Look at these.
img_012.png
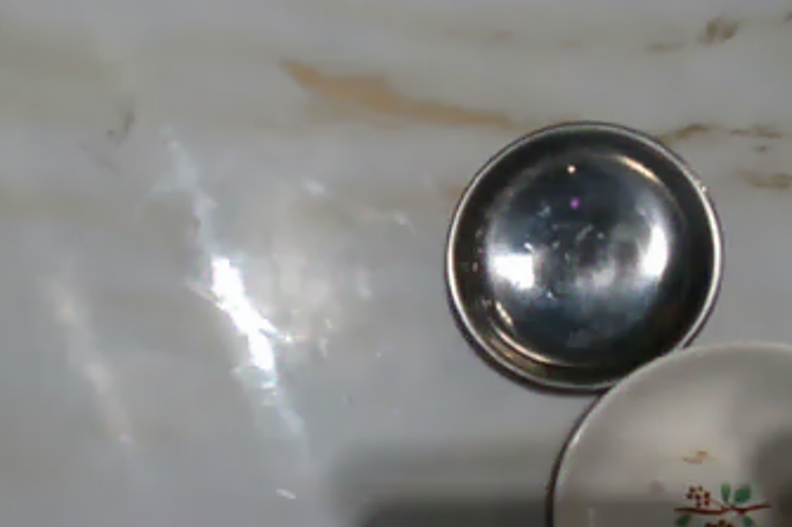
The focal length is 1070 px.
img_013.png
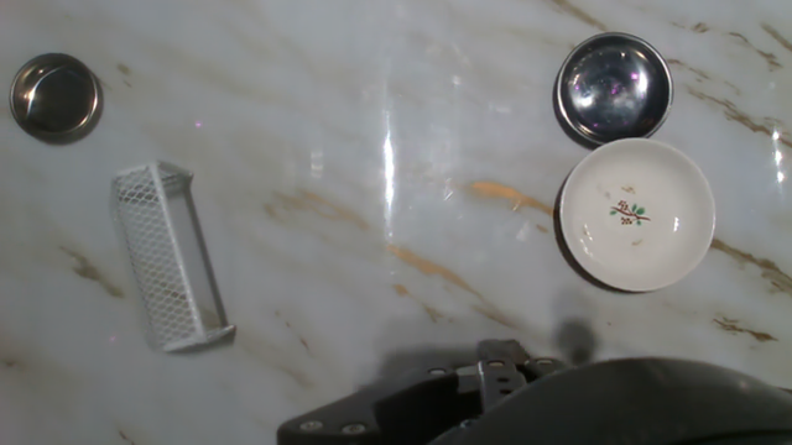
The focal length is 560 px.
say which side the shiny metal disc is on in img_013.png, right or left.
left
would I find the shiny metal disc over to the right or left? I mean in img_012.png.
right
